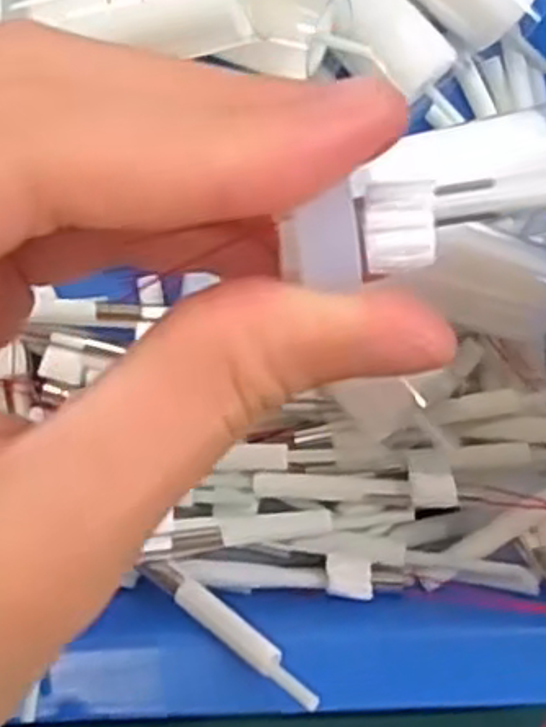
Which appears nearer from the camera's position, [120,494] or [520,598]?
[120,494]

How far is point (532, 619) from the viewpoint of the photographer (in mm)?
190

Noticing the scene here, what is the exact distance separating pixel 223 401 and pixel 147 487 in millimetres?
13

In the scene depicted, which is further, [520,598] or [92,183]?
[520,598]

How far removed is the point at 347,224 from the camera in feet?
0.371

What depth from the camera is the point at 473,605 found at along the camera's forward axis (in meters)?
0.193

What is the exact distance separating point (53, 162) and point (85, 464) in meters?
0.035

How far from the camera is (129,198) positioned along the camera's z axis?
98mm

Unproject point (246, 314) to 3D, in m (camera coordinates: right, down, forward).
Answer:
(-0.003, -0.006, 0.112)

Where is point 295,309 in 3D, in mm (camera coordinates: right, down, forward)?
(3, -6, 112)

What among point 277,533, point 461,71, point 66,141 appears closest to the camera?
point 66,141

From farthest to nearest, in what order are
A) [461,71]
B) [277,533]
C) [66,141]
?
[461,71] > [277,533] > [66,141]

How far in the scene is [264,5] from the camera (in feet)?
0.629

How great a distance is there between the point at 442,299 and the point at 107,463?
9.6 cm

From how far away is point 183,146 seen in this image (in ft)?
0.321

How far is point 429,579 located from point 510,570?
1.6 centimetres

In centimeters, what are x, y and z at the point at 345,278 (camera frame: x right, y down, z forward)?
(0.9, -1.0, 11.4)

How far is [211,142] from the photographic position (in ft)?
0.325

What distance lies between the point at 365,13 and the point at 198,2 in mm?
41

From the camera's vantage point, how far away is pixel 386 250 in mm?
115

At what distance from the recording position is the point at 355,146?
0.105m

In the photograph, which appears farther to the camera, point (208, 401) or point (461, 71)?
point (461, 71)
